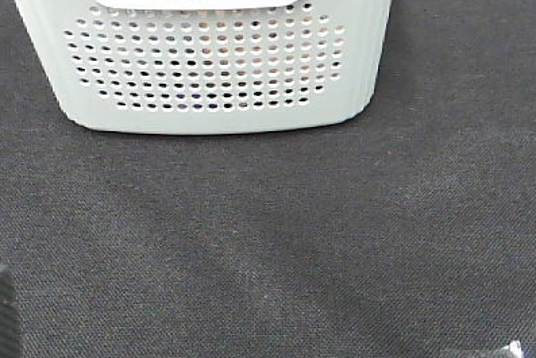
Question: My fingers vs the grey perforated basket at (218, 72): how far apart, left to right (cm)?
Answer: 3.6cm left

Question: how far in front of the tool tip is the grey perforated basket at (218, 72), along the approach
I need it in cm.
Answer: roughly 31.4cm

